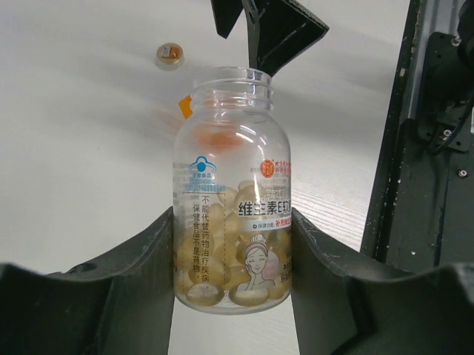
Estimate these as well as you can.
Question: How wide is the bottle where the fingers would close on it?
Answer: Close to 4.8cm.

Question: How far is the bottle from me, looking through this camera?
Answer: Somewhere near 10.8cm.

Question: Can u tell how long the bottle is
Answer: 9.4cm.

